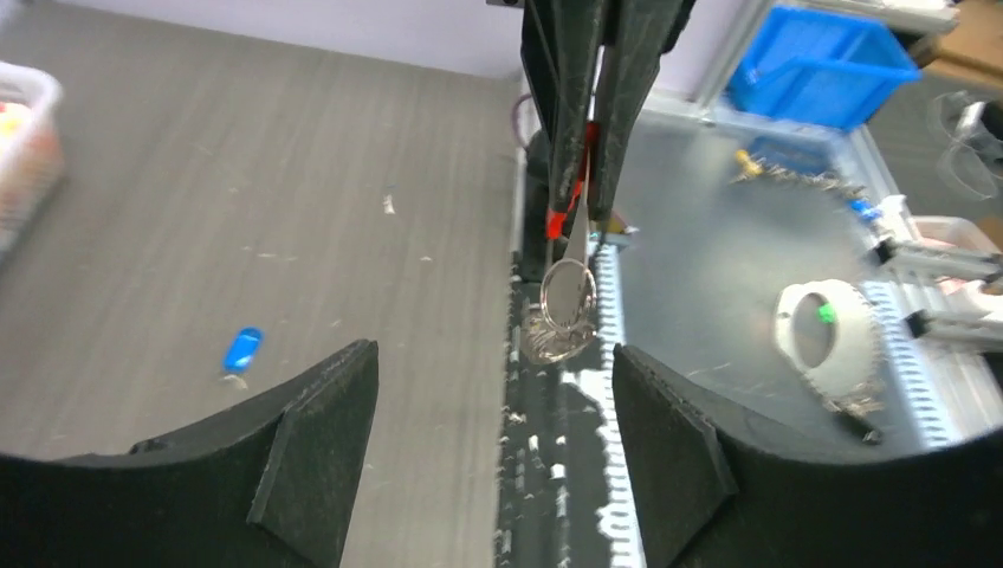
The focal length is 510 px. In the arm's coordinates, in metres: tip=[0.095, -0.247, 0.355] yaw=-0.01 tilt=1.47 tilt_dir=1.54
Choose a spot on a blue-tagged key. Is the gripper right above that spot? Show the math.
Blue-tagged key: pixel (238, 357)
Where the gripper would land: (433, 535)
Offset right in the picture ~ -0.195 m
Offset up in the picture ~ 0.148 m
Picture right, in the arm's axes = (cos(yaw), sin(yaw)) = (cos(-0.01), sin(-0.01)) = (1.000, -0.010)
Picture up, in the arm's axes = (-sin(yaw), cos(yaw)) = (0.010, 1.000)
Move = offset right * picture right + offset up * picture up = -0.195 * (1.000, -0.010) + 0.148 * (0.010, 1.000) = (-0.194, 0.150) m
Target = tip + move = (0.095, -0.247) + (-0.194, 0.150) = (-0.099, -0.097) m
Distance to move = sqrt((-0.194)**2 + 0.150**2) = 0.245 m
Lined up (within 0.02 m)? 0.245 >= 0.02, so no
